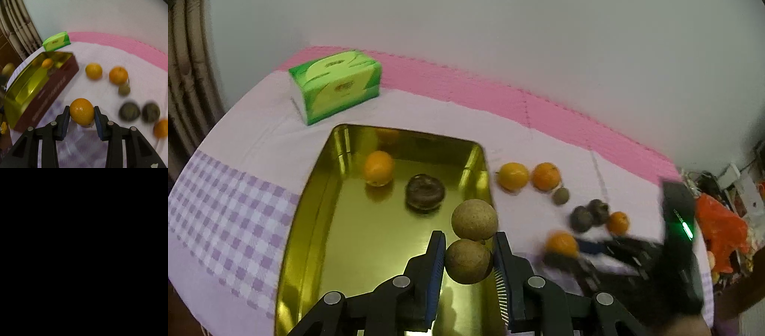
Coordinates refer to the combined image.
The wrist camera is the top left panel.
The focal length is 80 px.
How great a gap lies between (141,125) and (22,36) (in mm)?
1519

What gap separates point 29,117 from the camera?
127 mm

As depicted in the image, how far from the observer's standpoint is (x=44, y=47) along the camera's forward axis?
352mm

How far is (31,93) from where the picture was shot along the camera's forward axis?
0.729 feet

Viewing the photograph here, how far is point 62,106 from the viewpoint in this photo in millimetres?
171

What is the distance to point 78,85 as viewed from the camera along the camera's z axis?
197mm

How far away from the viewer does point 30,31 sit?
2.829 feet

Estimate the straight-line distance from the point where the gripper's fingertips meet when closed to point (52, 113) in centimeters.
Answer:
8.3

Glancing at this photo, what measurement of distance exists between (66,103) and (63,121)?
0.096 m

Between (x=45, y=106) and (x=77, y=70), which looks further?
(x=77, y=70)

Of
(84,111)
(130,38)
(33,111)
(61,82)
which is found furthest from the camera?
(130,38)

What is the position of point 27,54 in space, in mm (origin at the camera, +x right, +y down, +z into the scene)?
(-925, -500, 1015)

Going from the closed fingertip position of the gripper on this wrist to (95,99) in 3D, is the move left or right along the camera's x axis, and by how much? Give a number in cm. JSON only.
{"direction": "right", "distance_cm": 2.5}

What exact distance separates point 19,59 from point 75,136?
145.3 cm

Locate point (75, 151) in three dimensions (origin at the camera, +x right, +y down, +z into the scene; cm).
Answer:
(-1.4, 12.1, 10.5)

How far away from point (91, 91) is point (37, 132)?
0.139m

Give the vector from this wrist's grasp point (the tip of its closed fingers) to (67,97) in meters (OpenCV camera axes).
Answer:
(-0.035, -0.010, 0.054)

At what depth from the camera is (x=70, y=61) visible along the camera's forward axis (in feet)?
0.617

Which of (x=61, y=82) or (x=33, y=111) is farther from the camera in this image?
(x=61, y=82)

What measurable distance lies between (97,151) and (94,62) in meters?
0.226

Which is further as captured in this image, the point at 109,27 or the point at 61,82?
the point at 109,27

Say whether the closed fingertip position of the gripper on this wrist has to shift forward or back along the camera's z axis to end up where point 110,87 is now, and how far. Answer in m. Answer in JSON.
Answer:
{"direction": "forward", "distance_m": 0.046}

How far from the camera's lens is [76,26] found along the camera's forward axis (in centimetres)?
49.8

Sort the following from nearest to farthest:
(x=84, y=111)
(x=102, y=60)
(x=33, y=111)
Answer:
(x=84, y=111) → (x=33, y=111) → (x=102, y=60)

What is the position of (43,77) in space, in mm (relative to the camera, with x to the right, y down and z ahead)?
(-140, -24, 255)

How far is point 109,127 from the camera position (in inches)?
2.73

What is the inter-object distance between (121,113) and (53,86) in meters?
0.146
